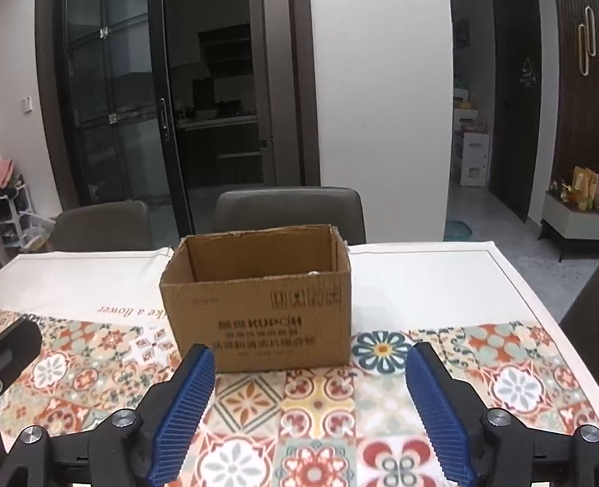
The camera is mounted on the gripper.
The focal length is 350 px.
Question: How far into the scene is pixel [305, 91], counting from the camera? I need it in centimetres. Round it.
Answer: 137 cm.

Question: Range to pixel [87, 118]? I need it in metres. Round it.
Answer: 1.62 m.

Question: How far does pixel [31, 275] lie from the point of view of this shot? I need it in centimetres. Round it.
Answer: 76 cm.

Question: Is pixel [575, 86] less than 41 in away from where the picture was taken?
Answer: No.

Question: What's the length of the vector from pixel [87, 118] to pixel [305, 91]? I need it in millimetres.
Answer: 1277 mm.

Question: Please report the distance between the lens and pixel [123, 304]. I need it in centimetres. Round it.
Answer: 62 cm.

